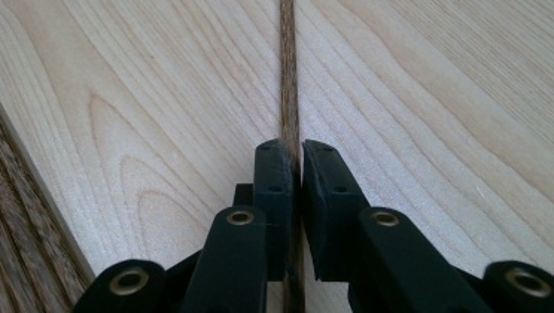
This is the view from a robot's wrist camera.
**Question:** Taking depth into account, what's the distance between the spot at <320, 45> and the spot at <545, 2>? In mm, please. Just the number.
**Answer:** 109

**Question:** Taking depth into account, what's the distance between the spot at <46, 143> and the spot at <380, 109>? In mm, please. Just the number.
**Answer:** 126

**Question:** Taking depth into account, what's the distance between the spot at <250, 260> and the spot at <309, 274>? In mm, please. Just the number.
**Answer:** 35

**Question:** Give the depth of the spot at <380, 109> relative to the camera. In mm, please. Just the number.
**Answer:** 127

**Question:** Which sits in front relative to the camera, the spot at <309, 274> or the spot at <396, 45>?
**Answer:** spot at <309, 274>

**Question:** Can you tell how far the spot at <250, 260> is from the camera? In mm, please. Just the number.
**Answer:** 59

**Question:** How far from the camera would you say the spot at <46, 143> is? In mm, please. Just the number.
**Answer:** 116

